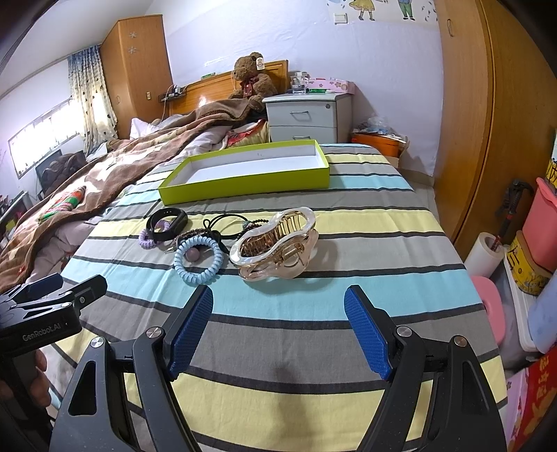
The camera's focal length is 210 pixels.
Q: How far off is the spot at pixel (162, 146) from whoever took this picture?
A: 1012 mm
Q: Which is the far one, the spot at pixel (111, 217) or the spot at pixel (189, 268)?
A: The spot at pixel (111, 217)
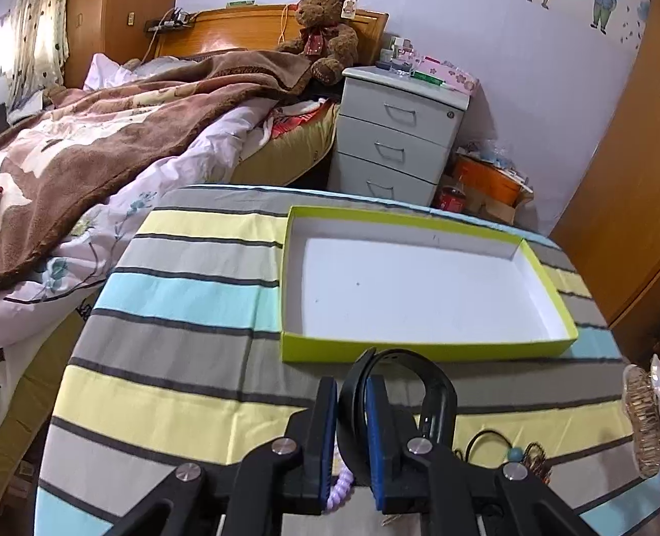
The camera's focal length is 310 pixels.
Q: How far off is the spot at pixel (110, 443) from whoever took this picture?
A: 145 mm
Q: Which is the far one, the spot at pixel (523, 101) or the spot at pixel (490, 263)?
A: The spot at pixel (523, 101)
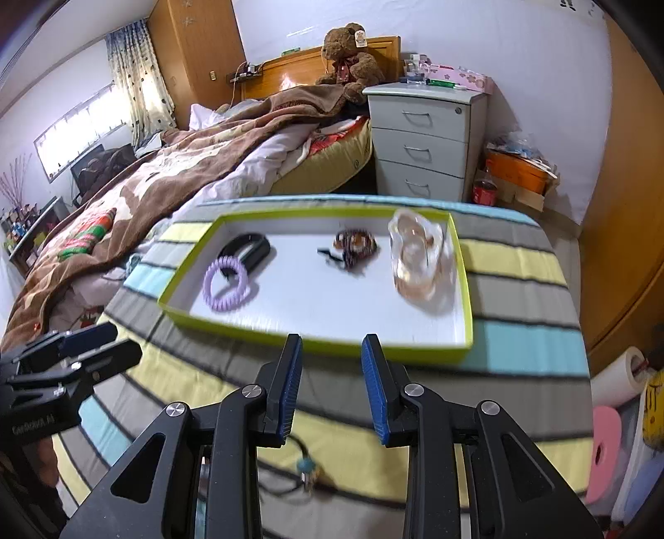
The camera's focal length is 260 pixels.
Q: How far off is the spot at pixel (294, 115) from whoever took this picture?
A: 760 mm
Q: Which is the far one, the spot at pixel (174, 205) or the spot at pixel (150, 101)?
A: The spot at pixel (150, 101)
